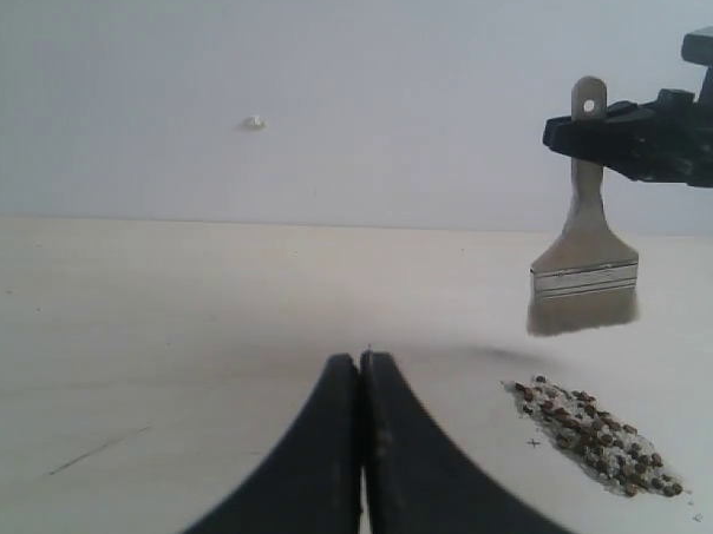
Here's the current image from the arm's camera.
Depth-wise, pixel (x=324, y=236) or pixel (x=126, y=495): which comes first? Pixel (x=126, y=495).
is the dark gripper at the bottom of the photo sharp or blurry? blurry
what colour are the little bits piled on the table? mostly dark brown, some paler
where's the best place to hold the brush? by the handle
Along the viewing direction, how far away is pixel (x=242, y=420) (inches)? About 15.7 inches.
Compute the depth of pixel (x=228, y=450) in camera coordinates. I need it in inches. About 14.8 inches.
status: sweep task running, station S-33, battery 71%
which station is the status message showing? it's showing station S-33.
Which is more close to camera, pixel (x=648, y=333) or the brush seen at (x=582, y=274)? The brush seen at (x=582, y=274).
